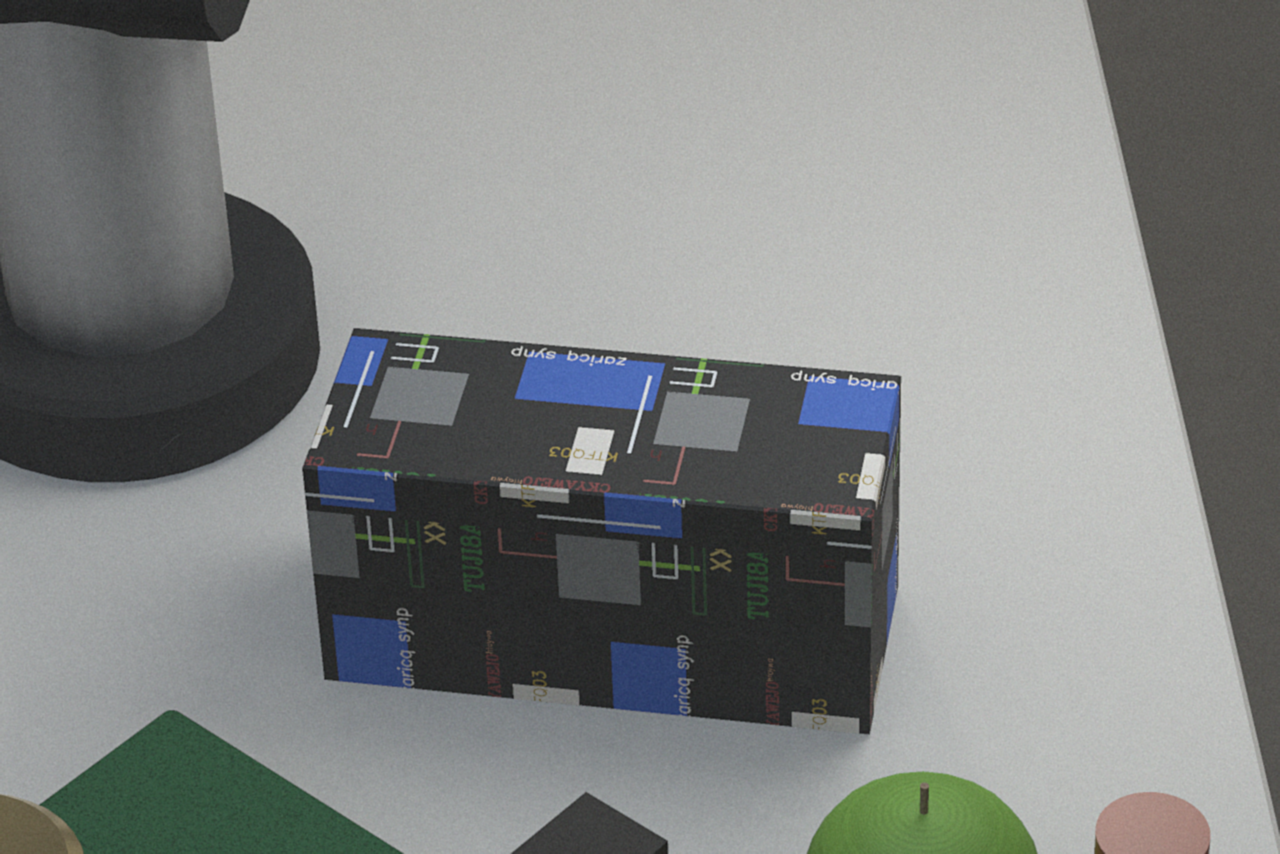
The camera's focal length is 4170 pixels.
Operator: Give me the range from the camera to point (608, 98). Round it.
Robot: 5 feet
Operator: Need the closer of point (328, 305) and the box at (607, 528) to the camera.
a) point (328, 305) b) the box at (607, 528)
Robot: b) the box at (607, 528)
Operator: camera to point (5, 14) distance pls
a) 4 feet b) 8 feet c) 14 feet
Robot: a) 4 feet
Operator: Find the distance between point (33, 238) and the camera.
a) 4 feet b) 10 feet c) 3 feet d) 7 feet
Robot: a) 4 feet
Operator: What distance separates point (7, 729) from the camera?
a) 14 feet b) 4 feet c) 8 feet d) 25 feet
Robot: b) 4 feet
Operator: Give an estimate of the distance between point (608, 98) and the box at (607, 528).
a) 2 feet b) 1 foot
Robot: b) 1 foot
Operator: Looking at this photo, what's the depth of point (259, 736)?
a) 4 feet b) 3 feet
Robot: a) 4 feet
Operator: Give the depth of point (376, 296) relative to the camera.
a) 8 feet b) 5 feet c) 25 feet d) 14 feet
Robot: b) 5 feet
